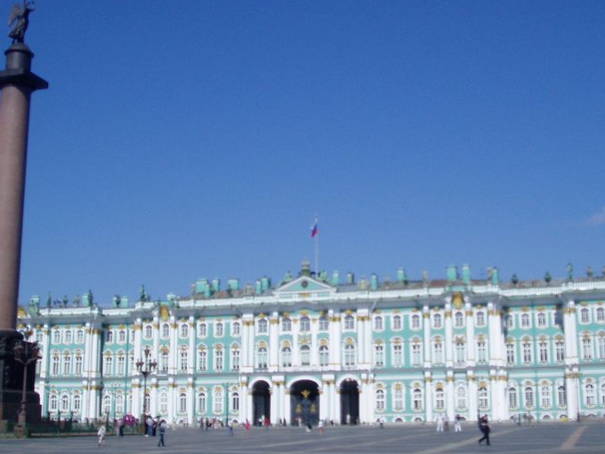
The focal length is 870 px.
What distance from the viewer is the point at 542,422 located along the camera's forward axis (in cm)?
7660

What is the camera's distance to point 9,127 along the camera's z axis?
4457cm

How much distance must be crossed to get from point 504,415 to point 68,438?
45396 millimetres

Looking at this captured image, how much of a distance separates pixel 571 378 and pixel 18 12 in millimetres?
56422

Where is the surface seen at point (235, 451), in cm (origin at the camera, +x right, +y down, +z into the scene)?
(-258, 866, 3377)

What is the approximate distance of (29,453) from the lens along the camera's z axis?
99.9 feet

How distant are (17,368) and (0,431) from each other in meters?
3.43

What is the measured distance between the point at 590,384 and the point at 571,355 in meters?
2.99

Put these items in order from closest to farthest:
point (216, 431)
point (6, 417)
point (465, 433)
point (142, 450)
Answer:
point (142, 450)
point (6, 417)
point (465, 433)
point (216, 431)

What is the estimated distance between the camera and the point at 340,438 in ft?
156

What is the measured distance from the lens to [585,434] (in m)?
44.5

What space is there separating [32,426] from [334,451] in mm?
17477

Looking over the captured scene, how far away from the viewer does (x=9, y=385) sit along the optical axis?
142 ft

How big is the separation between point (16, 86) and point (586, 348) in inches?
2211

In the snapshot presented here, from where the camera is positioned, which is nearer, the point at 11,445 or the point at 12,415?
the point at 11,445

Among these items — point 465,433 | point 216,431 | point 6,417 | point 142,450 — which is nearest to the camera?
point 142,450

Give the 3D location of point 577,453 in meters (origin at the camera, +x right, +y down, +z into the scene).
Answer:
(8.93, 7.34, 28.07)

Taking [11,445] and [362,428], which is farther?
[362,428]

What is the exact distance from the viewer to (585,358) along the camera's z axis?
79.2 metres

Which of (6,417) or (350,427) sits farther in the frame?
(350,427)

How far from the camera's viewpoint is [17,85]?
45.4 metres

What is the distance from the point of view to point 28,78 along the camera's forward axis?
149 feet

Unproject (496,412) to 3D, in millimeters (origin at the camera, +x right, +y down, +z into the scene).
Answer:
(17620, 16883, 79015)
